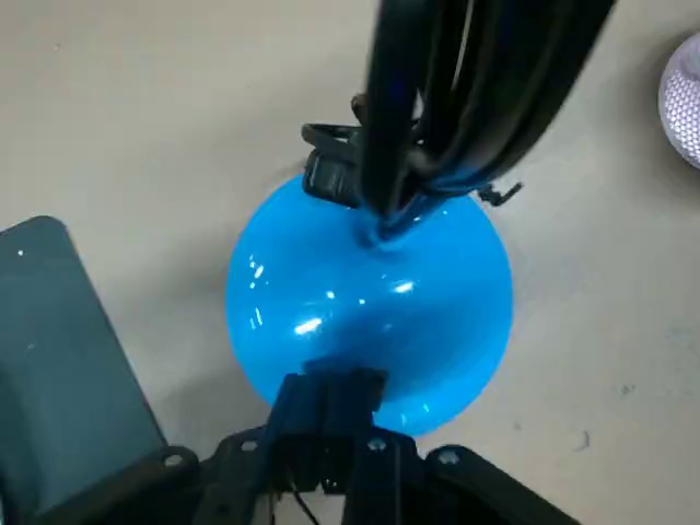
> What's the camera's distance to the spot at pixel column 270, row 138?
211 mm.
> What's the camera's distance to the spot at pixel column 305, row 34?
213 mm.
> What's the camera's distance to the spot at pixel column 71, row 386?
201 mm.
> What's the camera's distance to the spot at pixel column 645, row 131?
222 mm.
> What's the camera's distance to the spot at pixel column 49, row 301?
201 mm.
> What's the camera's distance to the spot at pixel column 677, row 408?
220 mm.
